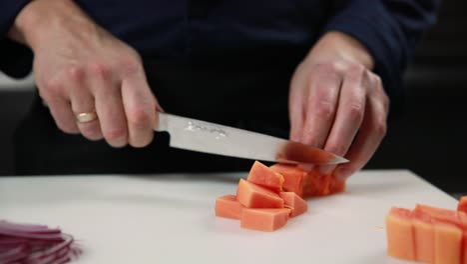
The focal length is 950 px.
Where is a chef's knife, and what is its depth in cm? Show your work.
Position in the image: (238, 143)
Endpoints: (157, 127), (346, 161)
Size in the image = √((346 - 157)² + (161 - 127)²) = 192 px
Real size ≈ 15.4 cm
Distance = focal length × real size / size in the image = 950 × 15.4 / 192 = 76.2 cm
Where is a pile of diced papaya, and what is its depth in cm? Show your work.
Position in the image: (274, 195)
Endpoints: (216, 212), (344, 182)
Size in the image = √((344 - 216)² + (212 - 182)²) = 131 px
Real size ≈ 9.7 cm
Distance = focal length × real size / size in the image = 950 × 9.7 / 131 = 70.3 cm
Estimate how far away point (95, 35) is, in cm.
78.7
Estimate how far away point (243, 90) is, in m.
0.865
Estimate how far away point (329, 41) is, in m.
0.834
